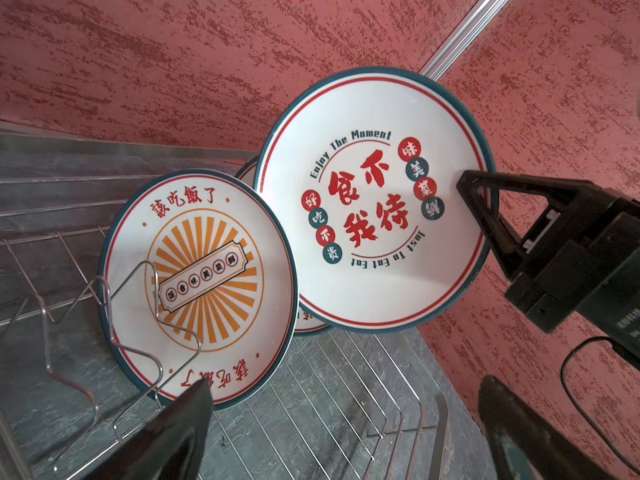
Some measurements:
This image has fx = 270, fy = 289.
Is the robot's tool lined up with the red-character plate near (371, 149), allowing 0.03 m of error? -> No
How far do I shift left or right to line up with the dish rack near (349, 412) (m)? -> 0.009 right
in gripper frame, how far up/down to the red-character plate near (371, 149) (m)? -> 0.048 up
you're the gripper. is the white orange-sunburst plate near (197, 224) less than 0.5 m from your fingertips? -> Yes
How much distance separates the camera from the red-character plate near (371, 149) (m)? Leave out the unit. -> 0.230
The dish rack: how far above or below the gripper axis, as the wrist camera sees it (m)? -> 0.279 down
